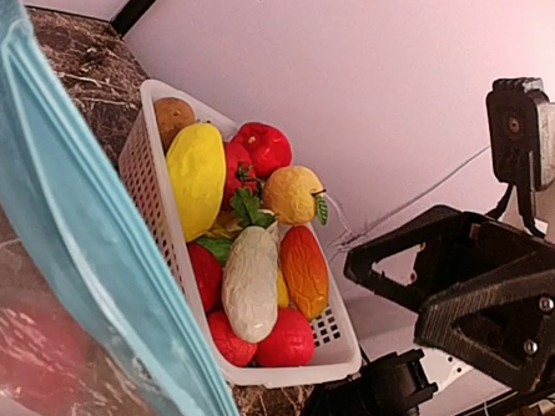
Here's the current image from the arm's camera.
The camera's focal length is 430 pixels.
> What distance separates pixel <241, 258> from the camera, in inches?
15.5 in
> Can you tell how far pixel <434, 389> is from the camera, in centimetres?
46.4 cm
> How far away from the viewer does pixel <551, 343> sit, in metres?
0.165 m
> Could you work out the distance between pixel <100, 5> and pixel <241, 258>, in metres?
0.603 m
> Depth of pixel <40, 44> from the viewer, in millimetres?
496 mm
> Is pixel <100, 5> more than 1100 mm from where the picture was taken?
no
